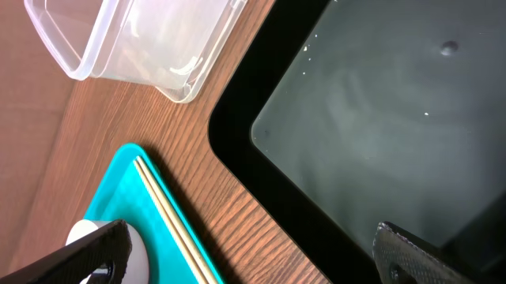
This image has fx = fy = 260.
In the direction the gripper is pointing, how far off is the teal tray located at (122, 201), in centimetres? ~19.6 cm
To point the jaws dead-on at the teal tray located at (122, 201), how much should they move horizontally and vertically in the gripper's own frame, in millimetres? 168 mm to the left / 138 mm down
